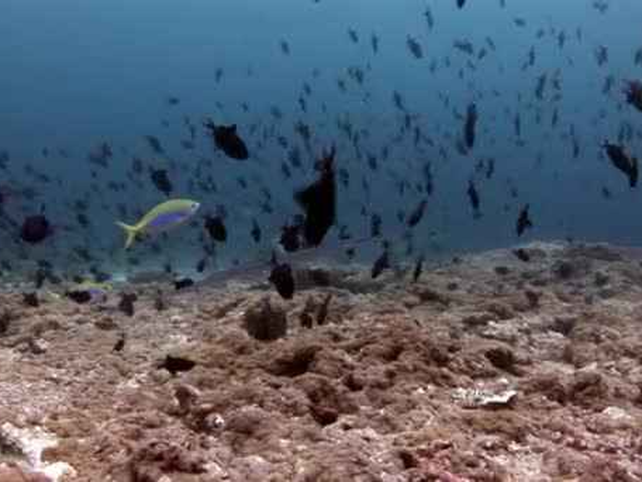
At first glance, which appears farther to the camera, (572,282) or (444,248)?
(444,248)

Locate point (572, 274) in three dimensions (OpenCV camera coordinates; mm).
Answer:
(4813, 633, 13813)

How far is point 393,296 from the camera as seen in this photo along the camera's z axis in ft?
34.9

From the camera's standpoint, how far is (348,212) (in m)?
51.7

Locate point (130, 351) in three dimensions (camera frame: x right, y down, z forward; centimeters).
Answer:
(-193, 112, 741)

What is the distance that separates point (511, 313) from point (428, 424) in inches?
184

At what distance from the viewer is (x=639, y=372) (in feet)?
19.8

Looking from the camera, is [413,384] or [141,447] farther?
[413,384]

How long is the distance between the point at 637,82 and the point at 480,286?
4.01 meters

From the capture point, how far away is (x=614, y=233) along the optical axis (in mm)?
60132

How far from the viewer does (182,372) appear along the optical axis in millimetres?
5903

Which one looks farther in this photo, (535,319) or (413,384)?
(535,319)

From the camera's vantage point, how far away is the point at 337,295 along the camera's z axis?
432 inches

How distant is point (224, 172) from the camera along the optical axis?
7237 cm

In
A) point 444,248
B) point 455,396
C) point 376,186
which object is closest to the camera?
point 455,396

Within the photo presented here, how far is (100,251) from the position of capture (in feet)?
93.9

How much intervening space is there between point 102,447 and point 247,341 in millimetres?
2013

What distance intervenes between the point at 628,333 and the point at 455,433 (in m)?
4.07

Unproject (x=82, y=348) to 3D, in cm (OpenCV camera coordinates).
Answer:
(-243, 110, 746)

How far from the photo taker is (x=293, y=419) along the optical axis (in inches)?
187

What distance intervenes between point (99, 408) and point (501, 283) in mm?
8370

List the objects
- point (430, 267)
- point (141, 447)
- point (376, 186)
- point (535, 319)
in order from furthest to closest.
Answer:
1. point (376, 186)
2. point (430, 267)
3. point (535, 319)
4. point (141, 447)

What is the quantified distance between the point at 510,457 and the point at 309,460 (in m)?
1.27
